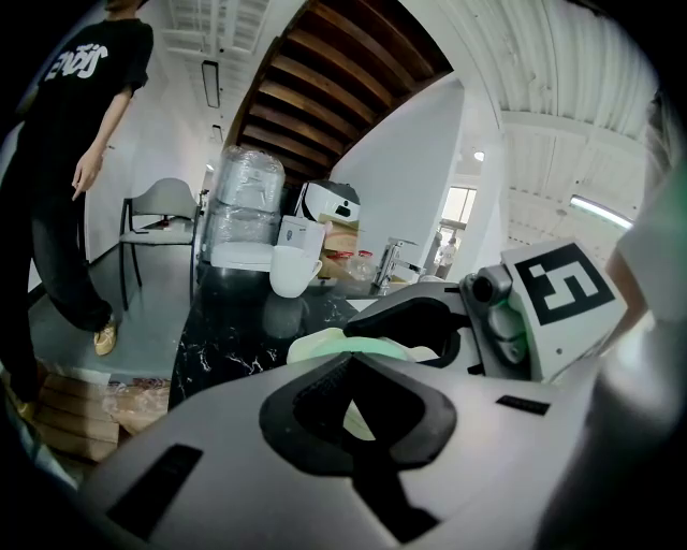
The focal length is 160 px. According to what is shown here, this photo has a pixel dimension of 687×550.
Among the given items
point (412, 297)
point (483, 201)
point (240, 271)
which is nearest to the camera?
point (412, 297)

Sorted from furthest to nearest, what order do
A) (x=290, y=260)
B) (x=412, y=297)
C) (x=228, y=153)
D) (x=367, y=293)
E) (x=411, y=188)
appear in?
(x=411, y=188) > (x=228, y=153) > (x=367, y=293) > (x=290, y=260) > (x=412, y=297)

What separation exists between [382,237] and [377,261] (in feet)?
0.71

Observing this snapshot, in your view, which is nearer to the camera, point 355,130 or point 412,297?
point 412,297

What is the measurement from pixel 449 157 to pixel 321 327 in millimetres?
1453

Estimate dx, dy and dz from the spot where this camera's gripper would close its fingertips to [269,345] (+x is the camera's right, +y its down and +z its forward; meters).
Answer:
(-0.098, 0.029, 0.058)

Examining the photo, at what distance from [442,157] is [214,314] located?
155.3 cm

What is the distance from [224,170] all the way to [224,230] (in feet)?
1.38

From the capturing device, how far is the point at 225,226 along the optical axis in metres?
0.94

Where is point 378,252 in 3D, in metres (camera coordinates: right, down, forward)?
(0.277, -0.193, 1.422)

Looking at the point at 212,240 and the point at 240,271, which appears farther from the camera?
the point at 212,240

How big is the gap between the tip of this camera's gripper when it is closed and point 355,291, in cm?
31.7

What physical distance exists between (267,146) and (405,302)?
7.693 ft

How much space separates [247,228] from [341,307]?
109.5 centimetres

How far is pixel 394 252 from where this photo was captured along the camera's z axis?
51.6 cm

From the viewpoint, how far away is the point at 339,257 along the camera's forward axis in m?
1.23

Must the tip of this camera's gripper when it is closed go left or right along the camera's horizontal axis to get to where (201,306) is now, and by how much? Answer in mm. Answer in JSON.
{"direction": "left", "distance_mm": 209}

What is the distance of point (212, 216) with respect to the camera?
2.900 ft

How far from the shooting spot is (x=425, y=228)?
1122 mm

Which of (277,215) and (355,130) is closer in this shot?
(277,215)

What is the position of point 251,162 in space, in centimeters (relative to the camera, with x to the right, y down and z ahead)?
(-65.8, -77.1, 88.7)

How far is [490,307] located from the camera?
0.09 metres

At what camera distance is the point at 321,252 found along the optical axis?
1.18 metres

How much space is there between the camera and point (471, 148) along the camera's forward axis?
2477 mm

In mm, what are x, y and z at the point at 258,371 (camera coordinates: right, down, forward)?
(-86, 93, 131)

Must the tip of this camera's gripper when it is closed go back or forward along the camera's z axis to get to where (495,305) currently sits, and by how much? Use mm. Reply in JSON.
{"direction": "back", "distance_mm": 21}

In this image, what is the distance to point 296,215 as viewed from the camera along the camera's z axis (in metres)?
1.38
